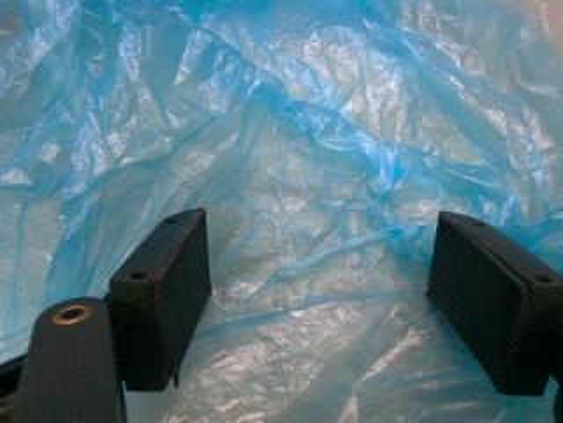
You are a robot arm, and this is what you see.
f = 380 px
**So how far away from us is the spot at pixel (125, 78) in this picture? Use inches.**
Roughly 5.7in.

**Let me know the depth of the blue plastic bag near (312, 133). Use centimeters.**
Roughly 13.5cm.

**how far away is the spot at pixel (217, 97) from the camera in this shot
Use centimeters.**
Roughly 14.3cm.

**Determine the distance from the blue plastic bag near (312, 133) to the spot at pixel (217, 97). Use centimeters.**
Roughly 3.8cm.

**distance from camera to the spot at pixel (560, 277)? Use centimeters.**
Roughly 6.6cm.

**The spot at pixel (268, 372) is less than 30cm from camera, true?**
Yep.

